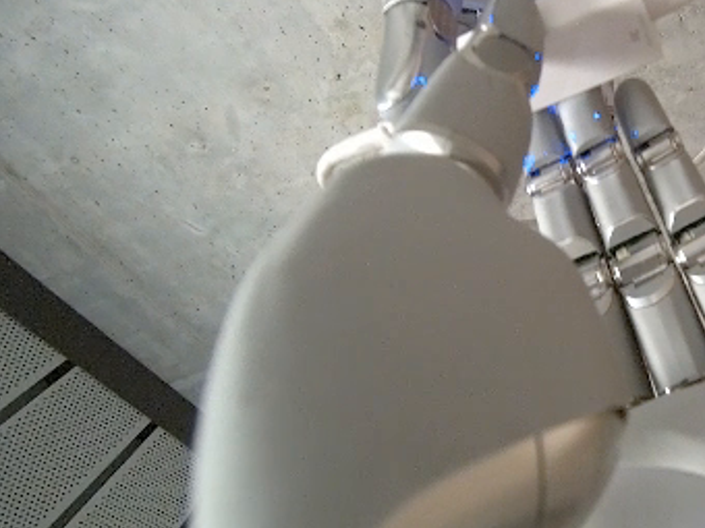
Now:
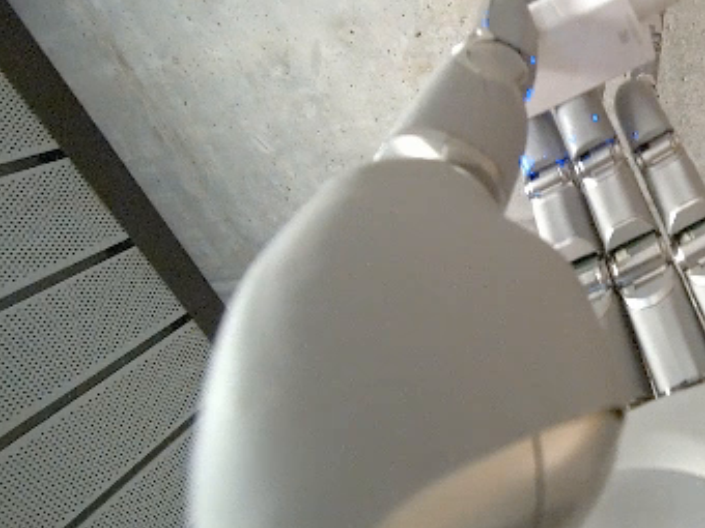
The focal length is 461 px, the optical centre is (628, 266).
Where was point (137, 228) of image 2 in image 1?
[74, 347]
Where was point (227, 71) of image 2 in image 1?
[136, 159]
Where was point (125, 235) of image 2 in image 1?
[61, 357]
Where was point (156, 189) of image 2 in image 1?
[85, 301]
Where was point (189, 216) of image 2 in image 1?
[129, 320]
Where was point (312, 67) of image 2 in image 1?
[230, 134]
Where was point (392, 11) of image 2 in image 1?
[305, 57]
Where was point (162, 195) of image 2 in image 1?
[94, 306]
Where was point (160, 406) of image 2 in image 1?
[145, 525]
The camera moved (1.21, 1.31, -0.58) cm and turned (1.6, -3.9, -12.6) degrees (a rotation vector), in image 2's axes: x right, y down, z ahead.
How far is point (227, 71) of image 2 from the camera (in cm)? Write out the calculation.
In image 1: (136, 159)
Lens distortion: small, but non-square pixels can throw off triangulation
Depth ~ 89.3 cm
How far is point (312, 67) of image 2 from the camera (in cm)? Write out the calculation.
In image 1: (230, 134)
Lens distortion: small, but non-square pixels can throw off triangulation
Depth ~ 86.9 cm
